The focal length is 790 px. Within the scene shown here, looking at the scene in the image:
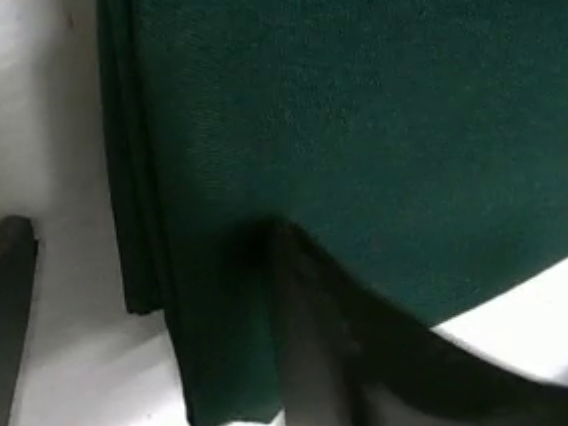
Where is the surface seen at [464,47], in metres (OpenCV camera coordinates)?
(0.031, -0.029, 0.142)

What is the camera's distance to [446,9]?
0.444 ft

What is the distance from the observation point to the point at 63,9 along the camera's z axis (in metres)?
0.129

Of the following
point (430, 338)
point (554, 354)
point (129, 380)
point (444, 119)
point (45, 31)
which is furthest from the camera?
point (554, 354)

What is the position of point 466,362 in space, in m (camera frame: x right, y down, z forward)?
(0.018, 0.015, 0.085)

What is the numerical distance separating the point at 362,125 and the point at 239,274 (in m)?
0.037

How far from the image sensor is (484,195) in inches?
6.70

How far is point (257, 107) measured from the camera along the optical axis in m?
0.132

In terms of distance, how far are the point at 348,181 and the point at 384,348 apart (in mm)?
67

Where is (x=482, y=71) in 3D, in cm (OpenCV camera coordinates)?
(3.6, -2.6, 14.7)

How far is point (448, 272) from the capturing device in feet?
0.601

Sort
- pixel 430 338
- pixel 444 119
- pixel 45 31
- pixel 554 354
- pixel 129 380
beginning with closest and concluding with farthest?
pixel 430 338
pixel 45 31
pixel 444 119
pixel 129 380
pixel 554 354

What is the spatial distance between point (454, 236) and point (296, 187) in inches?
1.78

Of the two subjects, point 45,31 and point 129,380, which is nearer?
point 45,31

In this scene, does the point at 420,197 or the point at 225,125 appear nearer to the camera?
the point at 225,125

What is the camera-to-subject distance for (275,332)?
132 mm

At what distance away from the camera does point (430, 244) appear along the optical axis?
17.4cm

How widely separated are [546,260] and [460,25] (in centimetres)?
7.8

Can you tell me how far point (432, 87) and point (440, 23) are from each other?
0.042 ft

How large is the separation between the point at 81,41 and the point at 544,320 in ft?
0.697

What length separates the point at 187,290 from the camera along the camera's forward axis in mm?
150

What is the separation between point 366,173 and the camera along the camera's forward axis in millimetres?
152

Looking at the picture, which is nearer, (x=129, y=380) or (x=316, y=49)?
(x=316, y=49)
